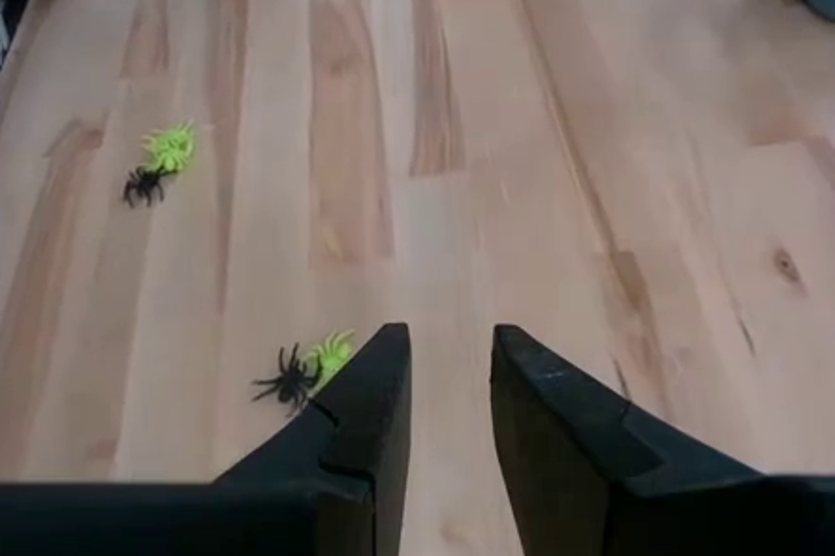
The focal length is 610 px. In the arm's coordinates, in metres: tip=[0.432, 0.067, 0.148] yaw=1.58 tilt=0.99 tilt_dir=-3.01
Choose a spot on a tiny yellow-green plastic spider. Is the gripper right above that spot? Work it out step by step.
Tiny yellow-green plastic spider: pixel (172, 143)
Going straight down, the gripper lands at: (508, 532)
Error right in the picture ≈ -0.176 m
Error up in the picture ≈ 0.218 m
Picture right, in the arm's axes = (cos(yaw), sin(yaw)) = (cos(1.58), sin(1.58)) = (-0.009, 1.000)
Picture up, in the arm's axes = (-sin(yaw), cos(yaw)) = (-1.000, -0.009)
Move = error right × picture right + error up × picture up = -0.176 × (-0.009, 1.000) + 0.218 × (-1.000, -0.009) = (-0.216, -0.178) m
Goal = tip + move = (0.432, 0.067) + (-0.216, -0.178) = (0.216, -0.111) m
Length of the move = √((-0.216)² + (-0.178)²) = 0.280 m
Lined up (within 0.02 m)? 0.280 ≥ 0.02, so no
